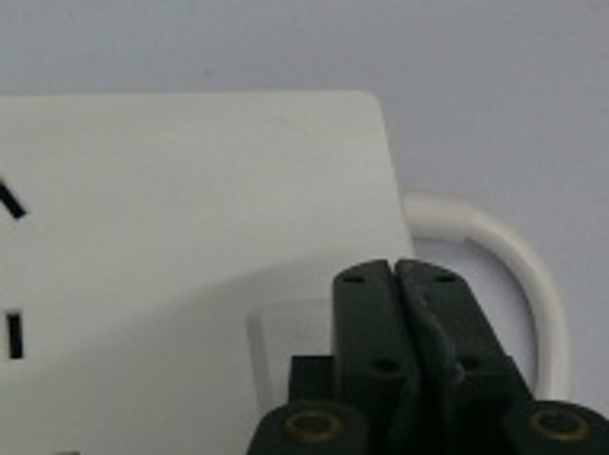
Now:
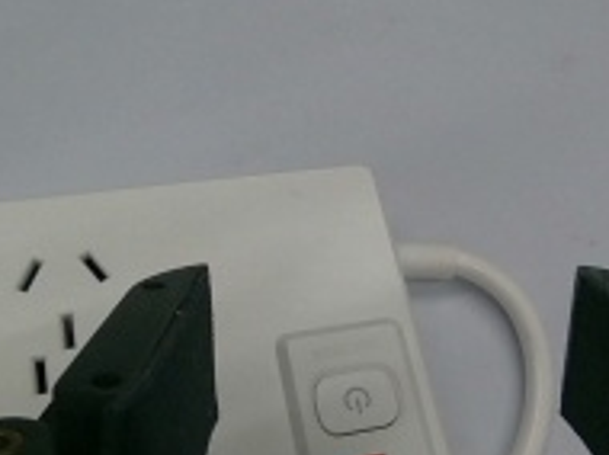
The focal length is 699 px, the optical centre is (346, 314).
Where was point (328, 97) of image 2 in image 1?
[323, 0]
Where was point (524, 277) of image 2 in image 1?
[542, 244]
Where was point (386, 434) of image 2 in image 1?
hidden
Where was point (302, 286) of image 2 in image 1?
[285, 243]
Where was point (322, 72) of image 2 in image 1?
out of view
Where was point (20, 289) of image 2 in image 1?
out of view
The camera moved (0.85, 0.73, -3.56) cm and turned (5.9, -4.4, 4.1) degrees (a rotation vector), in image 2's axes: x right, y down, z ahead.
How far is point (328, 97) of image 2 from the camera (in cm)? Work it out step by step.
Match in image 1: (323, 0)
Lens distortion: small
Corrected for the turn = (323, 0) rotated by (-5.9, 4.4, -4.1) degrees = (358, 84)
Disparity in x = 358 - 328 = 30 px
Pixels from centre = 358 - 346 = 12 px
Depth = (focal length * move right - pixels from centre * move ahead) / disparity = (699 * 0.85 - 12 * (-3.56)) / 30 = (594.15 - (-42.72)) / 30 = 636.87 / 30 = 21.2 cm
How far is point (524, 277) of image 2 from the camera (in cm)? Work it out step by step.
Match in image 1: (542, 244)
Lens distortion: small
Corrected for the turn = (542, 244) rotated by (-5.9, 4.4, -4.1) degrees = (597, 299)
Disparity in x = 597 - 524 = 73 px
Pixels from centre = 597 - 346 = 251 px
Depth = (focal length * move right - pixels from centre * move ahead) / disparity = (699 * 0.85 - 251 * (-3.56)) / 73 = (594.15 - (-893.56)) / 73 = 1487.71 / 73 = 20.4 cm
